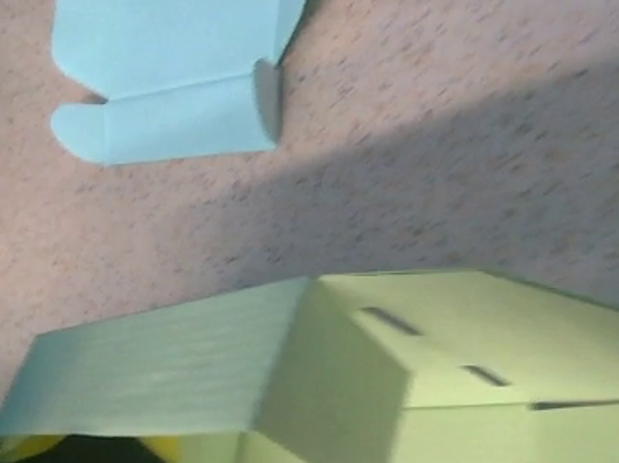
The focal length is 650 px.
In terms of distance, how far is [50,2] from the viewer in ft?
1.65

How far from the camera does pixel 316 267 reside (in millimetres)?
295

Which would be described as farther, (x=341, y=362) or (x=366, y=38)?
(x=366, y=38)

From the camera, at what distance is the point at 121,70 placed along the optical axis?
1.353 ft

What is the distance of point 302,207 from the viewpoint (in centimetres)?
30.8

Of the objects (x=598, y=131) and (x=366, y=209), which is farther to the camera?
(x=366, y=209)

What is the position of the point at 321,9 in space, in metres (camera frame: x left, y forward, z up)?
(-0.007, 0.322, 0.108)

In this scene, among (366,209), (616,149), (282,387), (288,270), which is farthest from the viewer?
(288,270)

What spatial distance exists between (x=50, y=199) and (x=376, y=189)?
0.27 m

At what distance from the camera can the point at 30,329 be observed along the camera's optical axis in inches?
17.52

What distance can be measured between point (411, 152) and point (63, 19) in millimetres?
263

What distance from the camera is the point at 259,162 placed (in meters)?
0.33

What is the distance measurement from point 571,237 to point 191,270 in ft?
0.66

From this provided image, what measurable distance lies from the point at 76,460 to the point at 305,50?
0.21 m

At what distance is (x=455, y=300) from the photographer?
0.13m

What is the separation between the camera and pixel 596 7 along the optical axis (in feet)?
0.76

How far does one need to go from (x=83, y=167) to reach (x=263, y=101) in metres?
0.17

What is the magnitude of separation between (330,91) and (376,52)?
2.9cm

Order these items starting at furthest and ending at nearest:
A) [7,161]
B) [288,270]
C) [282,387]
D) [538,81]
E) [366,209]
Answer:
[7,161] → [288,270] → [366,209] → [538,81] → [282,387]

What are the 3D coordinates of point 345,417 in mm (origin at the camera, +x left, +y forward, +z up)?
(-9, 153, -45)

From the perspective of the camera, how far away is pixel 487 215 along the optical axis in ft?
0.80

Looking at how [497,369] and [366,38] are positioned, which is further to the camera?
[366,38]

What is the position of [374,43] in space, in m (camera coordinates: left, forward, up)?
(-0.030, 0.296, 0.085)
